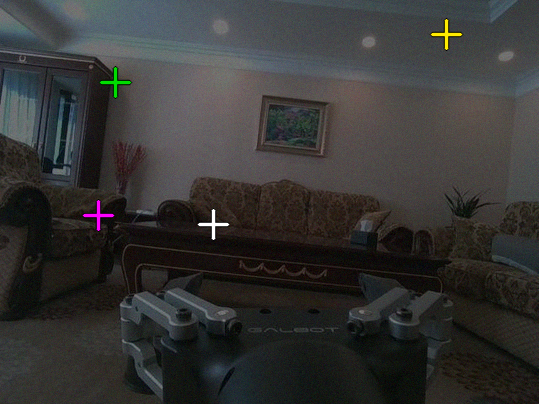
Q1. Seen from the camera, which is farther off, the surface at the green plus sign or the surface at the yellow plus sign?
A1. the surface at the green plus sign

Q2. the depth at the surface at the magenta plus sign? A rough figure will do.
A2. 2.2 m

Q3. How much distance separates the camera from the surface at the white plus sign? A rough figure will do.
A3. 2.9 m

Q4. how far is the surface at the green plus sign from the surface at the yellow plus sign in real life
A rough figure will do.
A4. 3.5 m

